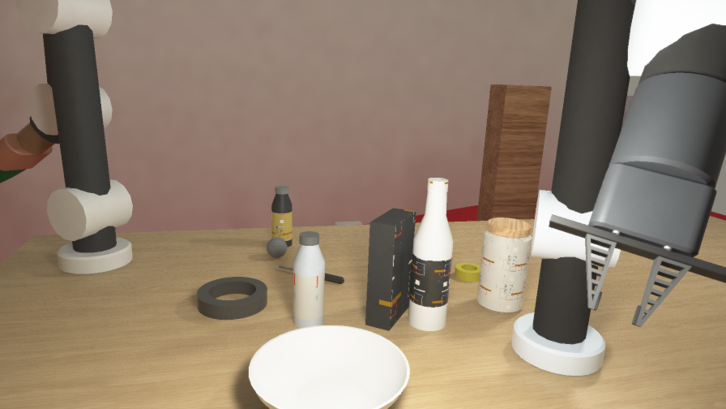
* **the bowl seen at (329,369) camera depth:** 24 inches
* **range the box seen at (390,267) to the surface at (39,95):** 29 inches
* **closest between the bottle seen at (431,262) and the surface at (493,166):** the bottle seen at (431,262)
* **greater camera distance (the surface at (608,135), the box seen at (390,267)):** the box seen at (390,267)
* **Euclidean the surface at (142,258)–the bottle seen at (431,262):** 24 inches
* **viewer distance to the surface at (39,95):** 36 inches
